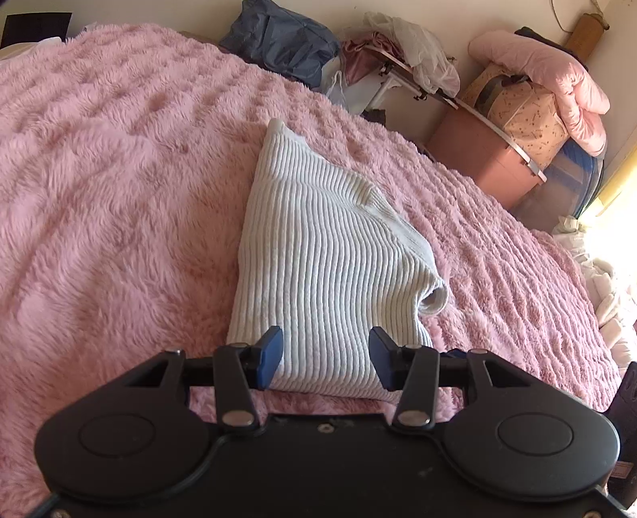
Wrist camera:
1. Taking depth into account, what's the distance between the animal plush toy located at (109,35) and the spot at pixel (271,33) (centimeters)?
I don't see the animal plush toy anywhere in the frame.
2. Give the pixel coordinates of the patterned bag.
(524,113)
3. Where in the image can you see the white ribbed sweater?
(319,255)
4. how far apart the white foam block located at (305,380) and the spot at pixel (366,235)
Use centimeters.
The camera can't see the white foam block from here.
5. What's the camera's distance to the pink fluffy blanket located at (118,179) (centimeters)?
20.8 centimetres or so.
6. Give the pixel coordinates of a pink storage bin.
(487,163)
